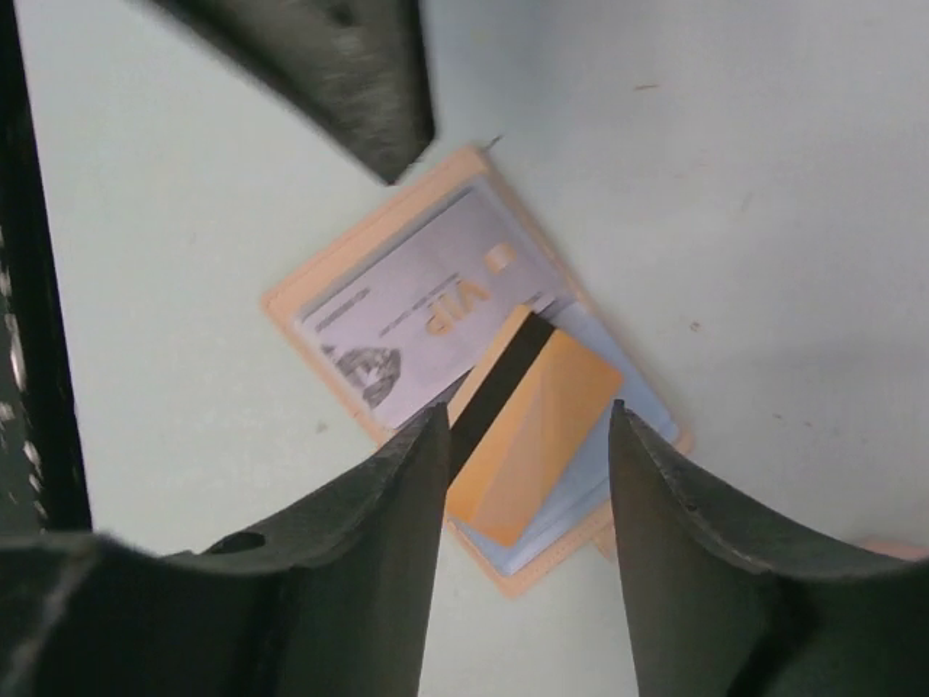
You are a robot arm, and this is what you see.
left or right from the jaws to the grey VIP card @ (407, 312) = Left
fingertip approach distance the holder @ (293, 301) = 0.085 m
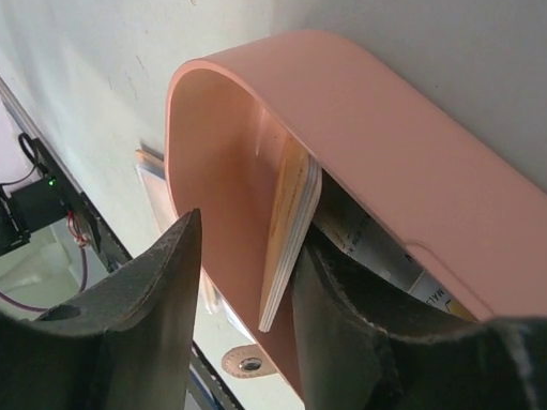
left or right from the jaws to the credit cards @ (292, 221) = Right
